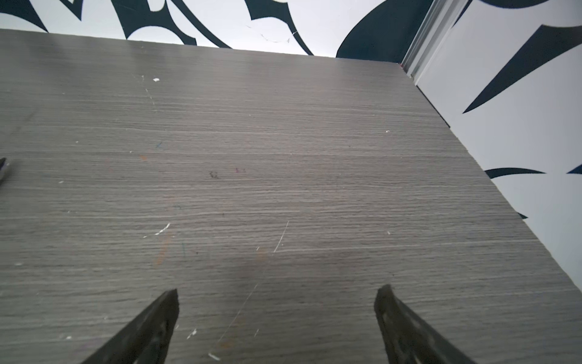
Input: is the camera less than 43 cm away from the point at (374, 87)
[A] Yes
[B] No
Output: [A] Yes
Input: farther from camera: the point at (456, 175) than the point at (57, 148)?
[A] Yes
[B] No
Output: [A] Yes
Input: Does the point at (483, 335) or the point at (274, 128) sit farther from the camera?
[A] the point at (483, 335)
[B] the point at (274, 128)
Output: [B] the point at (274, 128)
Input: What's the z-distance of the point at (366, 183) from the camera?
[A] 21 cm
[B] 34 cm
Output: [A] 21 cm
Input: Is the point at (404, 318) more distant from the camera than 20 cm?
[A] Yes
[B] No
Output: [B] No
